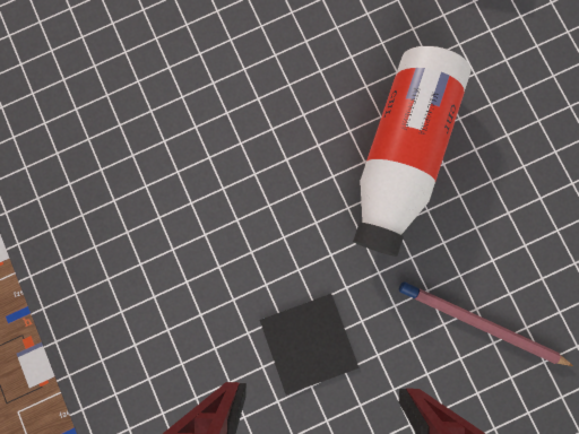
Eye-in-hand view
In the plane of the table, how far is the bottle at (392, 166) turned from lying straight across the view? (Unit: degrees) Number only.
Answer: 71
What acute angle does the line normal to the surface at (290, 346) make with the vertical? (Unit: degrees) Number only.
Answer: 0
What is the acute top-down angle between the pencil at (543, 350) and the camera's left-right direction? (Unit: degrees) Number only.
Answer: 25
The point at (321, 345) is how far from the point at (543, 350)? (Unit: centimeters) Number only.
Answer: 14.7
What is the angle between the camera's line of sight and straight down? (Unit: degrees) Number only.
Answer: 6
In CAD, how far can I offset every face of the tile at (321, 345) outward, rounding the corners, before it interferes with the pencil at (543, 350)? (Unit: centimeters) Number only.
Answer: 4.4
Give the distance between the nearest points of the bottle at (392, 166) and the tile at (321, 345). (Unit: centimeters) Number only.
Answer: 3.9
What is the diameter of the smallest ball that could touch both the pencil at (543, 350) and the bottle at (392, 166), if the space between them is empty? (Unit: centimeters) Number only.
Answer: 2.3
